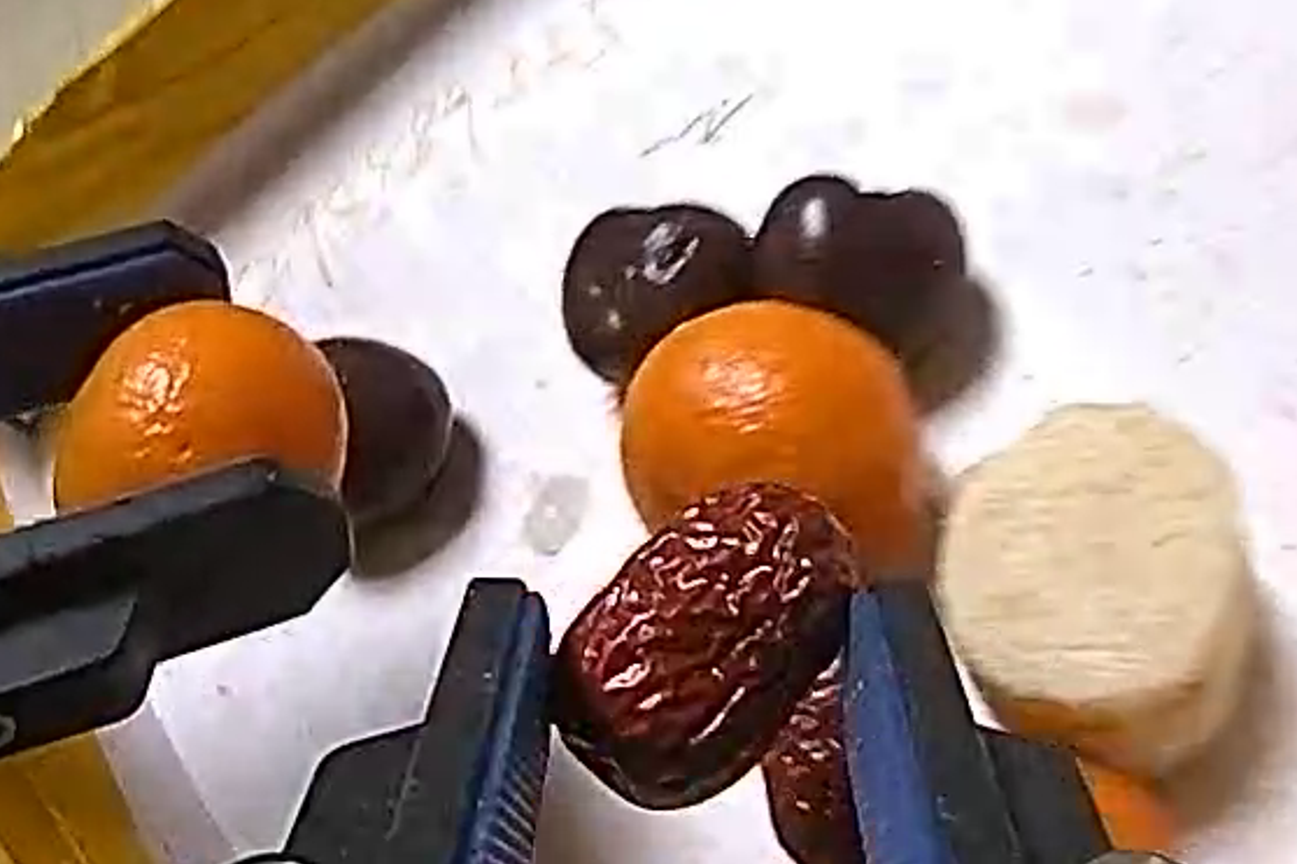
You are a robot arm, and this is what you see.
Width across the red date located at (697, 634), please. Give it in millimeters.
19 millimeters
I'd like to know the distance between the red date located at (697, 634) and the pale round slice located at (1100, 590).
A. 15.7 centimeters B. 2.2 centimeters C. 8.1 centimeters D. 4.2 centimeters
D. 4.2 centimeters
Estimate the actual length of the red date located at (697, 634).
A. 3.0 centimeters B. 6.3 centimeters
A. 3.0 centimeters
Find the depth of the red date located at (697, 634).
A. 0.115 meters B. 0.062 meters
A. 0.115 meters
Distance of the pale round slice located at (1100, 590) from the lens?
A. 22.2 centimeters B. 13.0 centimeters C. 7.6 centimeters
B. 13.0 centimeters
